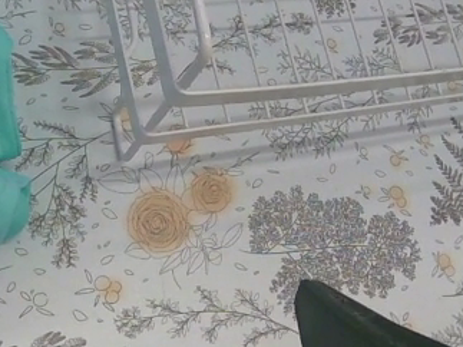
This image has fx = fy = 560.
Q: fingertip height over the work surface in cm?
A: 18.1
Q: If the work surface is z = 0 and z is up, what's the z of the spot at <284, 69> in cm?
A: 0.0
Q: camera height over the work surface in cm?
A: 32.6
